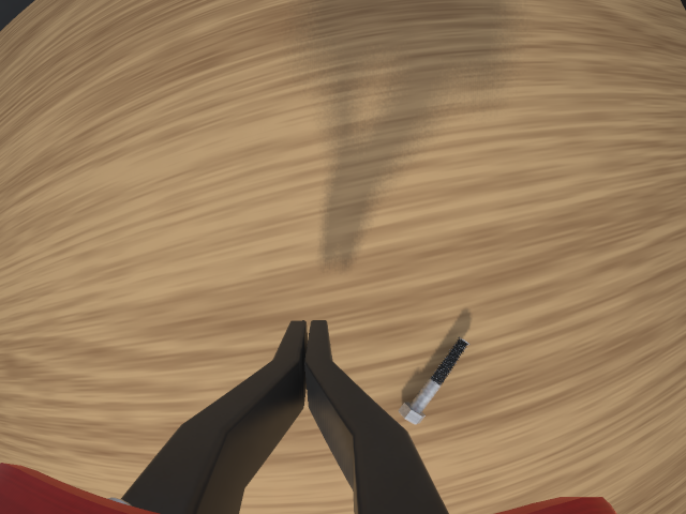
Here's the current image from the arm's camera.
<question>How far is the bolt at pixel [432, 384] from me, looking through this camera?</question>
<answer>122 mm.</answer>
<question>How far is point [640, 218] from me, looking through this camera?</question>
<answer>126 mm.</answer>
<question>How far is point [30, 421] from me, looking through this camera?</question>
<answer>141 mm.</answer>
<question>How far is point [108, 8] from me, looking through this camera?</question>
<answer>161 mm.</answer>
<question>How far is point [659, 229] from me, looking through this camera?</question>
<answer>125 mm.</answer>
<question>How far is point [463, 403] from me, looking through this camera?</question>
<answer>127 mm.</answer>
